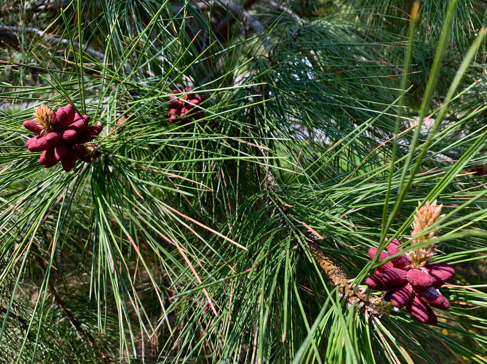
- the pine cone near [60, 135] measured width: 0.059 m
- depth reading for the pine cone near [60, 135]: 0.401 m
